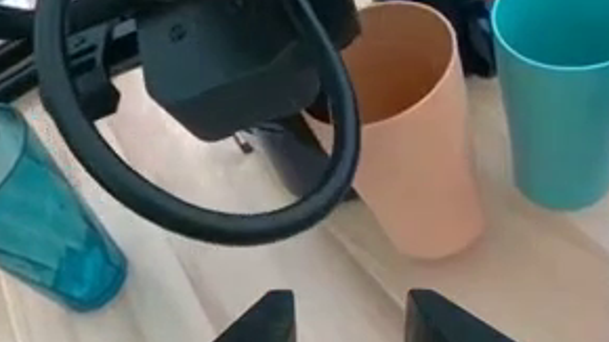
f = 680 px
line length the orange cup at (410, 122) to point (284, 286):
22cm.
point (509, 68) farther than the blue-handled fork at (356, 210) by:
No blue-handled fork in view.
